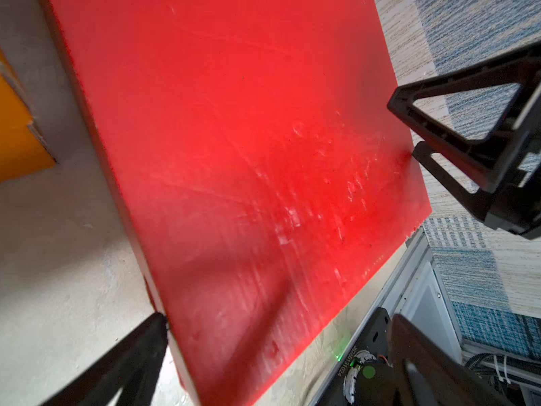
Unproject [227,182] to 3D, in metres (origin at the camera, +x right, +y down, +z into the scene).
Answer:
(-0.019, -0.009, 0.104)

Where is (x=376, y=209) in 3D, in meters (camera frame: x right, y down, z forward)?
(0.081, 0.005, 0.169)

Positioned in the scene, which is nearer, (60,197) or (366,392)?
(60,197)

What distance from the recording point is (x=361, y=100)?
0.168m

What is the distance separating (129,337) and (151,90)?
0.280 ft

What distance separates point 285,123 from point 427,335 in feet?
1.621

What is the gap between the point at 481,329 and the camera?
18.38 inches

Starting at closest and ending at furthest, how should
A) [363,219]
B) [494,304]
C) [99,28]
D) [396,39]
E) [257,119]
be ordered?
1. [99,28]
2. [257,119]
3. [363,219]
4. [396,39]
5. [494,304]

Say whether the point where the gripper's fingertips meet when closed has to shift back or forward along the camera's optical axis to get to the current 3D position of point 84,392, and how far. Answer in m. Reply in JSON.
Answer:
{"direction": "back", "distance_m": 0.036}

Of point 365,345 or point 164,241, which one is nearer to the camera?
point 164,241

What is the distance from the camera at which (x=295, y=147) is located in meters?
0.128

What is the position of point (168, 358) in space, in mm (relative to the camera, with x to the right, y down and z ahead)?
(-81, 116, 188)

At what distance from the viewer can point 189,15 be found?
0.103 meters

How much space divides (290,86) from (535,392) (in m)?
0.666

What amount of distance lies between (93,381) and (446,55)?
1.611ft

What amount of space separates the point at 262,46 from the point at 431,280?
20.63 inches

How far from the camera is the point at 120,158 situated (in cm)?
8.5

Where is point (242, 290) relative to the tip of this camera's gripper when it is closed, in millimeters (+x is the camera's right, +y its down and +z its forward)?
(-16, -12, 6)

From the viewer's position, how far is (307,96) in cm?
13.7

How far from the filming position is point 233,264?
3.99 inches

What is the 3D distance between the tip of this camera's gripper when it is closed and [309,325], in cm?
3.2

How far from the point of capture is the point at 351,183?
0.154 metres

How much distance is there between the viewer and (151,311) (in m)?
0.185

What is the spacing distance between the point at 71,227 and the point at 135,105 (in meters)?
0.126

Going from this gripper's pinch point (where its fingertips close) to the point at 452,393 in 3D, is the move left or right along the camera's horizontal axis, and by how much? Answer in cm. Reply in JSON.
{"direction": "right", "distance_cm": 4.6}

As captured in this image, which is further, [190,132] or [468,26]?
[468,26]

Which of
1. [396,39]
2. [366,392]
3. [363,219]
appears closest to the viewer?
[363,219]
